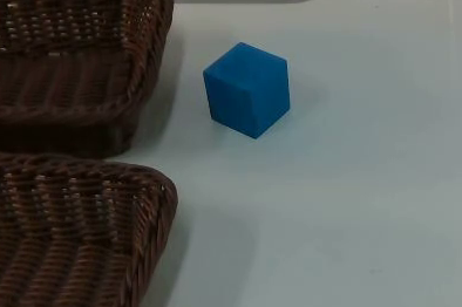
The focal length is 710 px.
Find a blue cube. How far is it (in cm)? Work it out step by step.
Position in the image: (248, 89)
Edge pixels: (203, 72), (289, 106)
Size in the image = √((289 - 203)² + (106 - 72)²) = 92 px
Real size ≈ 7.7 cm
Depth = focal length × real size / size in the image = 710 × 7.7 / 92 = 59.4 cm
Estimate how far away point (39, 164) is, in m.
0.486
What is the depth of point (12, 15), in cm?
64.2
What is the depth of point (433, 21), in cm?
68.4
